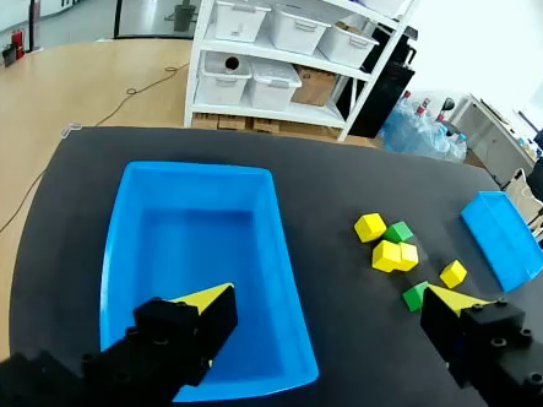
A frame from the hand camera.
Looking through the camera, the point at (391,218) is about 405 millimeters away.
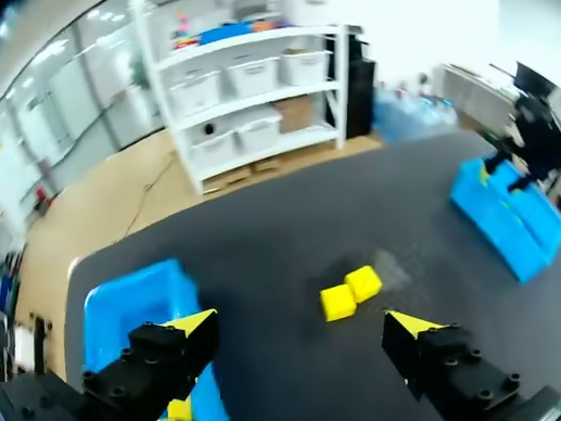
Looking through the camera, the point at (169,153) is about 2030 millimeters away.
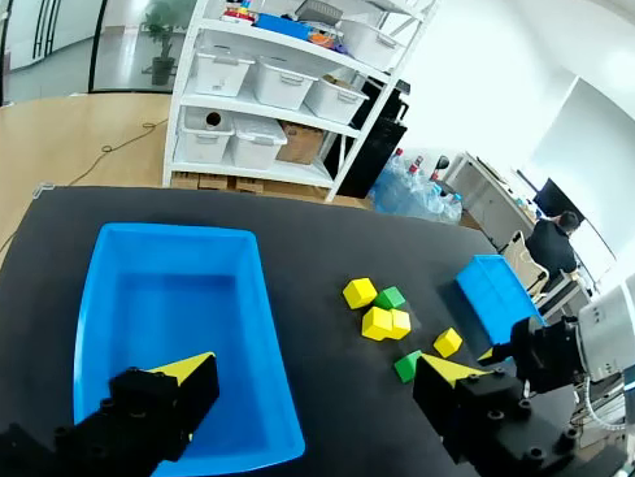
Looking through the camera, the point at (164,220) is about 342 millimeters away.
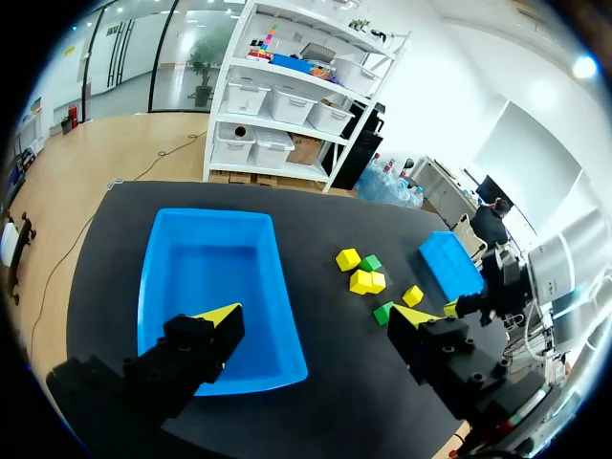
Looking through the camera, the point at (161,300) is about 194 millimeters away.
